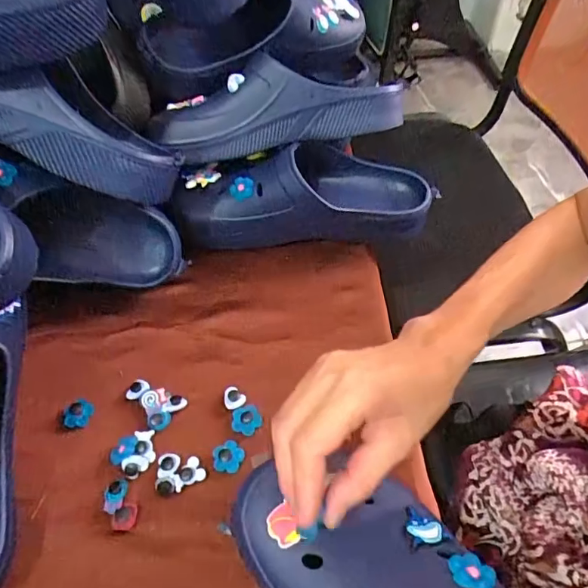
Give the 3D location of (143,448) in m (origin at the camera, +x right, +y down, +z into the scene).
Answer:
(-0.123, 0.126, 0.392)

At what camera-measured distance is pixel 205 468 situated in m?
0.381

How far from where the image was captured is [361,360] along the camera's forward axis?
0.892 feet

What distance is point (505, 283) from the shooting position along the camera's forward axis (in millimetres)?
343

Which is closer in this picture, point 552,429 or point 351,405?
point 351,405

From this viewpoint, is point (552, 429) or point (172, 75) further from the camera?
point (172, 75)

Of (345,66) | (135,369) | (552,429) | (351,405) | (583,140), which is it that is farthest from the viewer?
(583,140)

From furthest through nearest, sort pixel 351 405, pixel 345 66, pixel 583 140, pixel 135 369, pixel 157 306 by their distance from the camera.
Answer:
pixel 583 140, pixel 345 66, pixel 157 306, pixel 135 369, pixel 351 405

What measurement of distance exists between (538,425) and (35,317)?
479 millimetres

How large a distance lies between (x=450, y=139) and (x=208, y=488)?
2.775 feet

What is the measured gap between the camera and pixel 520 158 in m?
1.598

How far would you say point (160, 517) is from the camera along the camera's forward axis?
1.191 ft

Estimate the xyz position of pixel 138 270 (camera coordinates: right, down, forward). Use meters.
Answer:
(-0.158, -0.024, 0.488)

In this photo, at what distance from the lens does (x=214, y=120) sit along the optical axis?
1.545ft

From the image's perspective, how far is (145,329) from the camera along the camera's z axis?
47.1 centimetres

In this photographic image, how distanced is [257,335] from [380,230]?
0.173 meters

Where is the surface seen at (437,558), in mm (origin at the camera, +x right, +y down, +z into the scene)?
(83, 153, 278)

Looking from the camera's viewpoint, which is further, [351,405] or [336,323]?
[336,323]

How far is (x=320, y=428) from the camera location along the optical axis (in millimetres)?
242

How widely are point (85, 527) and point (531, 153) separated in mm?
1701

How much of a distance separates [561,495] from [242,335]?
0.289 metres

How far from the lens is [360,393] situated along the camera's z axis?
24.8cm

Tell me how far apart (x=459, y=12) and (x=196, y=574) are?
7.124 ft
